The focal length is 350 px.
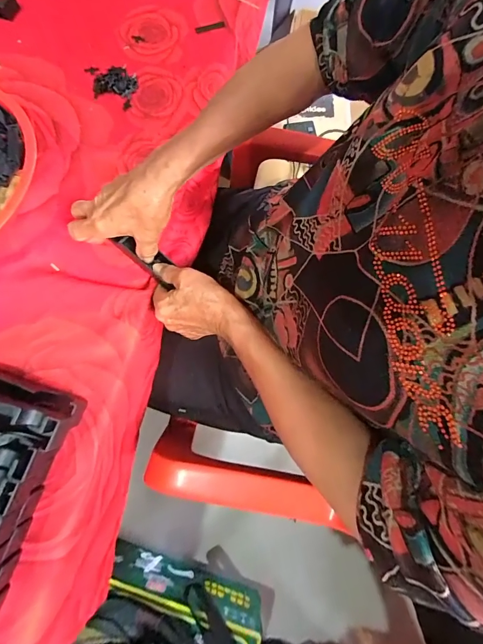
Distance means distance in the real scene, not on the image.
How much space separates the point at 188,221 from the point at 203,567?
0.766 metres

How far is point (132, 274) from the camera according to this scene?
40.7cm

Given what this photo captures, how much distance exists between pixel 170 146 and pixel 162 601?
31.58 inches

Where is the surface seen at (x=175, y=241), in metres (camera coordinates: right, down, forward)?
(-0.088, -0.118, 0.461)

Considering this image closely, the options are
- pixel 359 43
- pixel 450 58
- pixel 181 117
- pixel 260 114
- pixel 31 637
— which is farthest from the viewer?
pixel 181 117

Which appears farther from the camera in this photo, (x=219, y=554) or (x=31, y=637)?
(x=219, y=554)

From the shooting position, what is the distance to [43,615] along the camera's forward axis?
0.377 meters

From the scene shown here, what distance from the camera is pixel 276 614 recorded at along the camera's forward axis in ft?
2.933

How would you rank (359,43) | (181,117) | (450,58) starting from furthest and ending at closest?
(181,117)
(359,43)
(450,58)

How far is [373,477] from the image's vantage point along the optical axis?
26.9cm

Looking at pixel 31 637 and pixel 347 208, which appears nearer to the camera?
pixel 347 208

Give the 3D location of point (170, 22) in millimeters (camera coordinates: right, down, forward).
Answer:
(-109, -457, 443)

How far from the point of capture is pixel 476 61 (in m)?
0.172

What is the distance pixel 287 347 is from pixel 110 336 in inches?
7.40

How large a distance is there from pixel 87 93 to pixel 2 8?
186 mm

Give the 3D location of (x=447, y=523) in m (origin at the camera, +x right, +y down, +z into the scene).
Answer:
(0.106, 0.096, 0.203)

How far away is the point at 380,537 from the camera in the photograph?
0.255 metres

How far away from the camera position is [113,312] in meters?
0.388

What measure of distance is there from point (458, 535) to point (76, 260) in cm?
40.0

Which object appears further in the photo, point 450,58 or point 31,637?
point 31,637

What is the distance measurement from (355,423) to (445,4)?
0.318 metres

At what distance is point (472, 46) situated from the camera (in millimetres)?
171

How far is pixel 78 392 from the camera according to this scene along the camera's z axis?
1.256 ft
